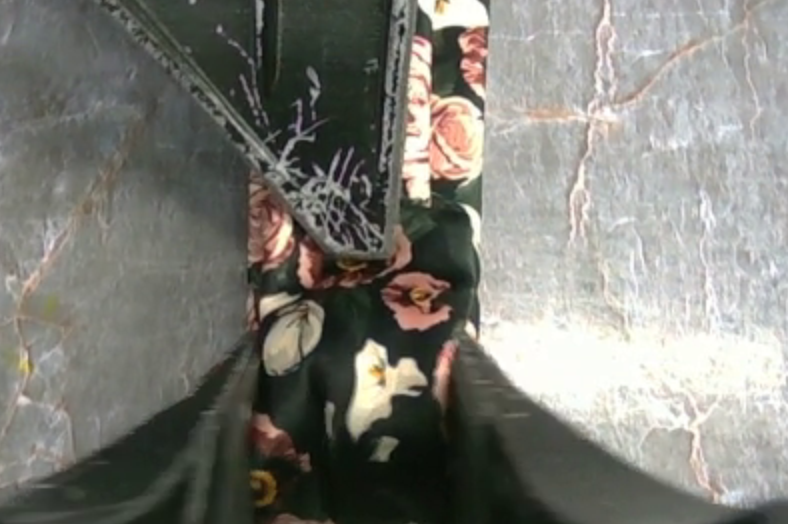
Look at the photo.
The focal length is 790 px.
Straight-line range from the fingertips to the fabric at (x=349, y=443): 2.8 centimeters.
